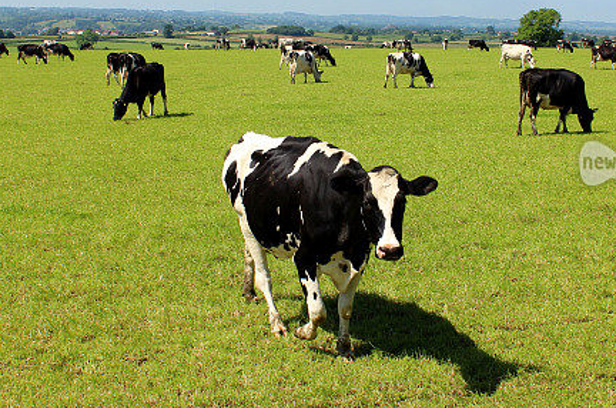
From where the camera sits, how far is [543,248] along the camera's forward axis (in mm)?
10290

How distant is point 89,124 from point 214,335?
57.4ft

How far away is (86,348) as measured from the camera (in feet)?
24.1

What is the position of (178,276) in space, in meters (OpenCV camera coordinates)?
(-1.79, 0.99, 9.36)

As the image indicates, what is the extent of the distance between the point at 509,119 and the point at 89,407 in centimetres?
2017

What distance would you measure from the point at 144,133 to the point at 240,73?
77.9 ft

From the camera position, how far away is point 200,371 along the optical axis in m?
6.87

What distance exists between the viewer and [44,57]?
60683 millimetres

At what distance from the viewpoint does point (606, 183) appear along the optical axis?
14403 mm

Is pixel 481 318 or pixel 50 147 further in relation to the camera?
pixel 50 147

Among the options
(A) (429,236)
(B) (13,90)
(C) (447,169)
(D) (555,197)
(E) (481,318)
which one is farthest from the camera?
(B) (13,90)

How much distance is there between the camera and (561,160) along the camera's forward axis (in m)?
16.6

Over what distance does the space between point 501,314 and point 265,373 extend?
3010 mm

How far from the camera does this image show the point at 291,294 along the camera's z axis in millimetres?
8841

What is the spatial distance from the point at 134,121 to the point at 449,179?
43.6ft

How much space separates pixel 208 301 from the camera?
8542mm

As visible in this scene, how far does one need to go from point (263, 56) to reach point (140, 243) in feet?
193

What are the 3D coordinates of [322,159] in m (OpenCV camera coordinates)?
(0.16, -0.48, 6.97)

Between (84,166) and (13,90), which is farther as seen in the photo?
(13,90)

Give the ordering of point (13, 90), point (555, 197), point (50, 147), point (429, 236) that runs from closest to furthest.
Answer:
1. point (429, 236)
2. point (555, 197)
3. point (50, 147)
4. point (13, 90)

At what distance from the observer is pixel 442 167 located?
51.9 ft

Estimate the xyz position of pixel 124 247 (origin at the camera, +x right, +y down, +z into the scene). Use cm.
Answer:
(-288, 67, 1061)
